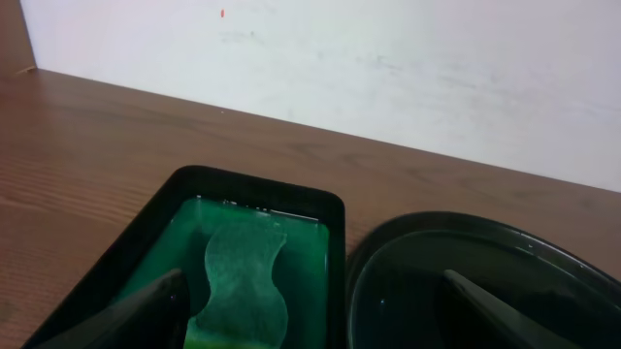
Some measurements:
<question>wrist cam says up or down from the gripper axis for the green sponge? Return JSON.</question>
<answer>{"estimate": "down"}</answer>
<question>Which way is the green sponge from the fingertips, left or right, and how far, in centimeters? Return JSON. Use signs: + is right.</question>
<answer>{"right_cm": -5.0}</answer>
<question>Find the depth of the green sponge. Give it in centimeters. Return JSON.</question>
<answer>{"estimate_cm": 22.6}</answer>
